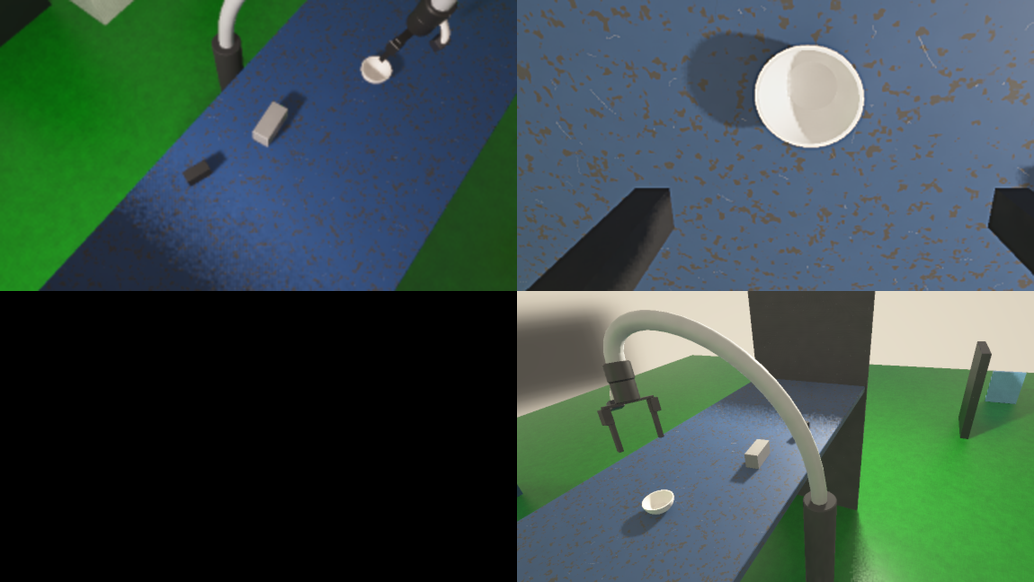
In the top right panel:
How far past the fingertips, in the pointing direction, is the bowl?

19.4 centimeters

